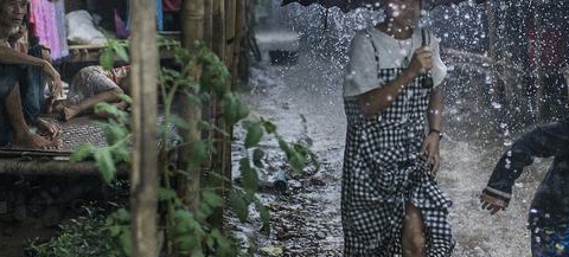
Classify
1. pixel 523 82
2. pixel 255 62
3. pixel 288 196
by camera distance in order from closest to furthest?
1. pixel 288 196
2. pixel 523 82
3. pixel 255 62

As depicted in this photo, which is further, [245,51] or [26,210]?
[245,51]

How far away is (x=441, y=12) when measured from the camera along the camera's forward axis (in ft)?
55.5

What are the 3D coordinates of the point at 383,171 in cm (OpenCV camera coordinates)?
(51, 22, 470)

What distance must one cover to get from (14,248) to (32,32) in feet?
13.4

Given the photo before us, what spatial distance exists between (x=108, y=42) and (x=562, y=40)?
27.8 ft

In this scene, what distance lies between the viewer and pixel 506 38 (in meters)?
12.6

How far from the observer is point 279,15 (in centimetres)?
4114

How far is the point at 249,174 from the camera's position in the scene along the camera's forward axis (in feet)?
12.3

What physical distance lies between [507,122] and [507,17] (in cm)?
162

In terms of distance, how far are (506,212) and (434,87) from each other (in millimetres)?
3794

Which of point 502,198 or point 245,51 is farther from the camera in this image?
point 245,51

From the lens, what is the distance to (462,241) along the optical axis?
7511mm

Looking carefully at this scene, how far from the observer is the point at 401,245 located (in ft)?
15.6

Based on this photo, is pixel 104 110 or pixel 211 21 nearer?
pixel 104 110

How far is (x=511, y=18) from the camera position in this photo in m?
12.7

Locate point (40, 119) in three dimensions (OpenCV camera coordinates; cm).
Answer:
(-173, -7, 705)

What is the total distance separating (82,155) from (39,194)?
10.3ft

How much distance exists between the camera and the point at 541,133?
15.0 ft

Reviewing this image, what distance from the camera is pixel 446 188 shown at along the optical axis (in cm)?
918

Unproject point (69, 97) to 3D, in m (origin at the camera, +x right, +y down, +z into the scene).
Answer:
(-1.83, -0.26, 8.39)

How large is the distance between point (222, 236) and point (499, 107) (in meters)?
9.89

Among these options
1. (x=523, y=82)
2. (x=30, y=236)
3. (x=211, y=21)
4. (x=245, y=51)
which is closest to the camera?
(x=211, y=21)
